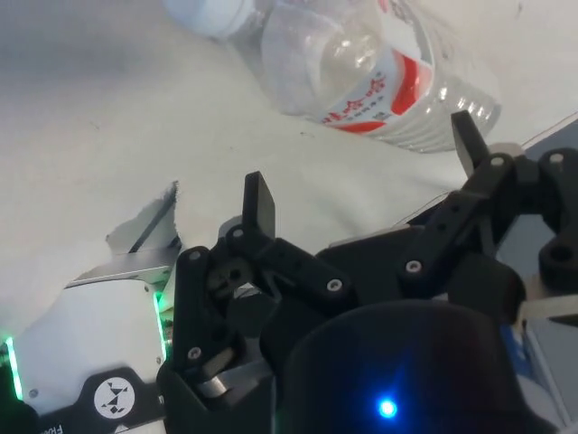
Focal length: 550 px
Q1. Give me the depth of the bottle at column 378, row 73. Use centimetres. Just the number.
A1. 22.9

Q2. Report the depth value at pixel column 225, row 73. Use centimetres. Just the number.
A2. 30.3

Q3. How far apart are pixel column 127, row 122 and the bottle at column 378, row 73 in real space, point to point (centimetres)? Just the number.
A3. 15.9

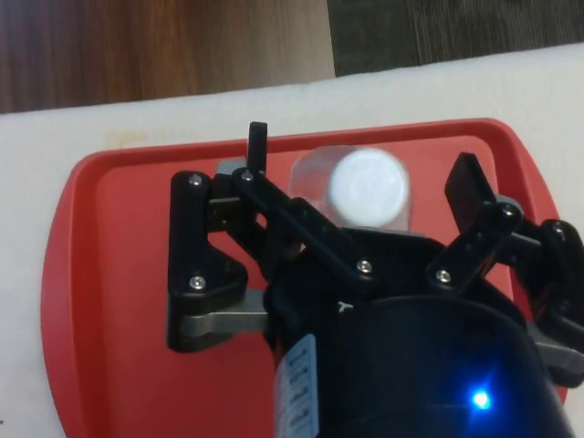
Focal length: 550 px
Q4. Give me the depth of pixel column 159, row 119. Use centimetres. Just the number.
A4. 44.8

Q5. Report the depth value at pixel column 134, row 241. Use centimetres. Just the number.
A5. 43.6

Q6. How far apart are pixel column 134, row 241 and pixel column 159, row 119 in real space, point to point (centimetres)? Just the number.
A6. 10.0

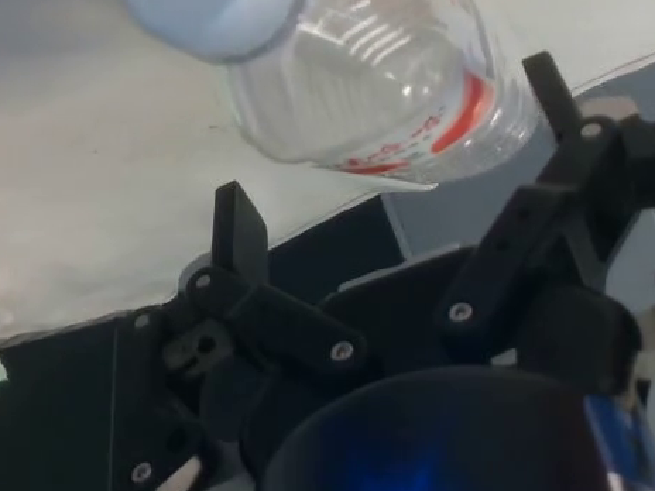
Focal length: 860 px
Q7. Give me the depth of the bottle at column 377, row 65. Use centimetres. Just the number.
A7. 19.1

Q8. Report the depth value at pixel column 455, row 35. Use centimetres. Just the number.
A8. 21.2

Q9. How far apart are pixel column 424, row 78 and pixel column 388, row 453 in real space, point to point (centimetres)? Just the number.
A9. 11.4

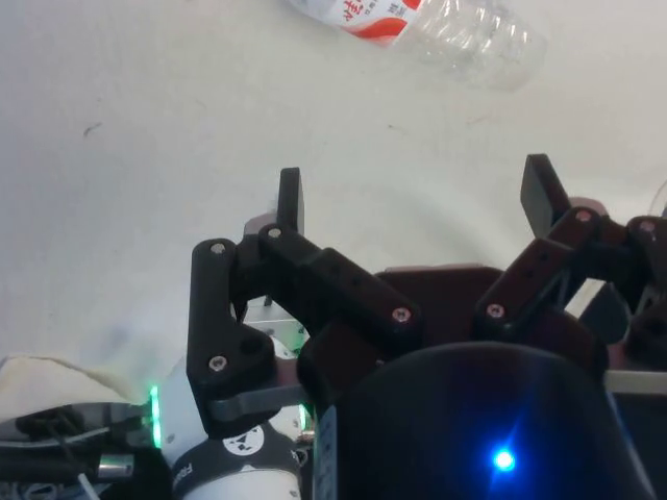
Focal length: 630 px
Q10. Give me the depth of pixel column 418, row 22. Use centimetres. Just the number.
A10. 37.6

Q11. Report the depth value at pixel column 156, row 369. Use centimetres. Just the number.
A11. 62.8

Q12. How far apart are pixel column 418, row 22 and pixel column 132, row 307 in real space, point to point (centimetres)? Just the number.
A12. 37.2

